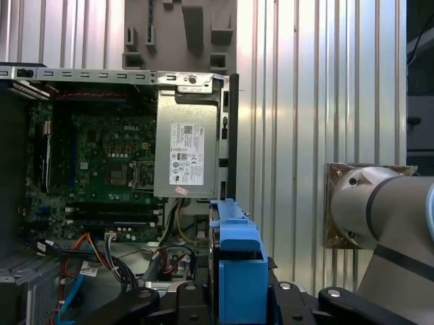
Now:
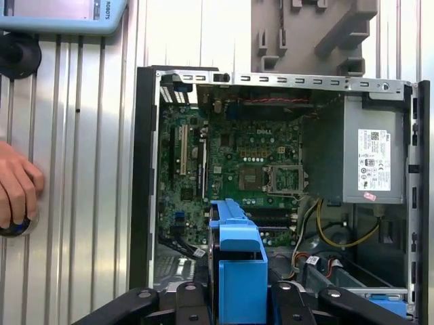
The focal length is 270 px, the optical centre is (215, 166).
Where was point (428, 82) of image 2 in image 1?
[236, 75]
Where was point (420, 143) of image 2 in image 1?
[229, 137]
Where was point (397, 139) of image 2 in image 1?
[210, 133]
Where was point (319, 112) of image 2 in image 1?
hidden
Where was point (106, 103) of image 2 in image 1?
out of view
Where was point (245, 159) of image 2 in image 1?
[112, 155]
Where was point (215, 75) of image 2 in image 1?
[18, 70]
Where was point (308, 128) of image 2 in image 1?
hidden
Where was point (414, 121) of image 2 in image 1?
[224, 114]
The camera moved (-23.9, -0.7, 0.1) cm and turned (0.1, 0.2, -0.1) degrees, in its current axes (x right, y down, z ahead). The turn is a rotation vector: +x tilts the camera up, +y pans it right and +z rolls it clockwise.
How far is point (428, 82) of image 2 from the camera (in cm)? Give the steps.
Same point in image 1: (236, 75)
Lens distortion: small
Without the rotation = (236, 75) rotated by (-0.1, -0.2, 0.1) degrees = (235, 76)
Parallax in x = 235 − 428 = -193 px
Pixels from centre = 235 − 215 = 20 px
Depth = (focal length × move right − pixels from centre × move ahead) ÷ parallax = (270 × (-23.9) − 20 × 0.1) ÷ (-193) = (-6453 − 2) ÷ (-193) = -6455 ÷ (-193) = 33.4 cm
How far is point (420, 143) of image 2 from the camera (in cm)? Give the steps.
Same point in image 1: (229, 137)
Lens distortion: small
Without the rotation = (229, 137) rotated by (-0.1, -0.2, 0.1) degrees = (228, 138)
Parallax in x = 228 − 420 = -192 px
Pixels from centre = 228 − 215 = 13 px
Depth = (focal length × move right − pixels from centre × move ahead) ÷ parallax = (270 × (-23.9) − 13 × 0.1) ÷ (-192) = (-6453 − 1.3) ÷ (-192) = -6454.3 ÷ (-192) = 33.6 cm
